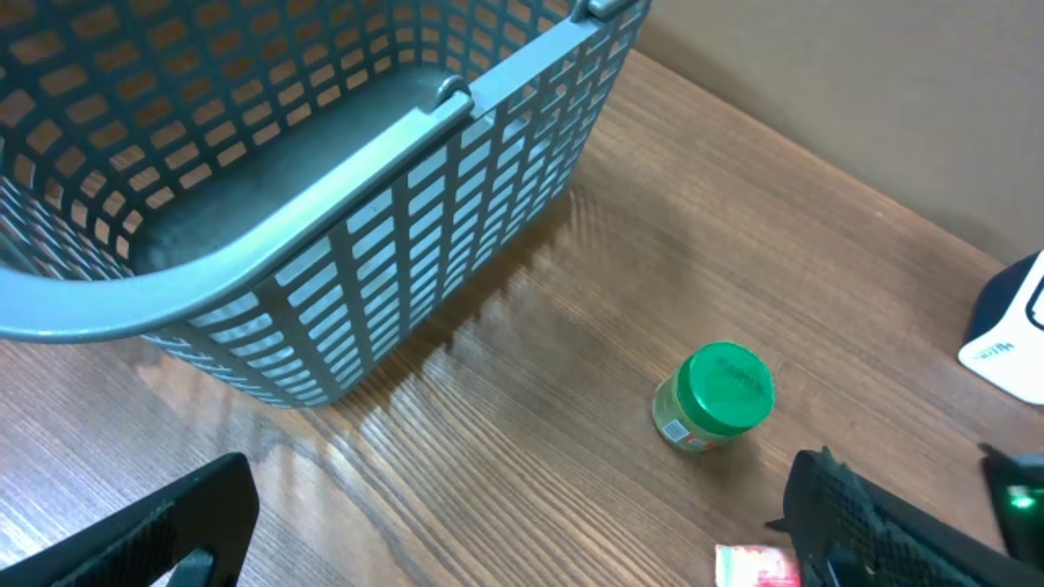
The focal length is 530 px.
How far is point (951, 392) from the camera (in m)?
0.499
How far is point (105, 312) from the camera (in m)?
0.155
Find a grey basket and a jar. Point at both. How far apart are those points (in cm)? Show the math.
Grey basket: pixel (281, 157), depth ≈ 51.0 cm
Jar: pixel (715, 398), depth ≈ 37.5 cm
Difference across the image ≈ 42.4 cm
Depth difference = 51.0 - 37.5 = 13.5 cm
Total distance = sqrt(difference across the image^2 + depth difference^2) = sqrt(42.4^2 + 13.5^2) = 44.5 cm
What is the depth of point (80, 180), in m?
0.385
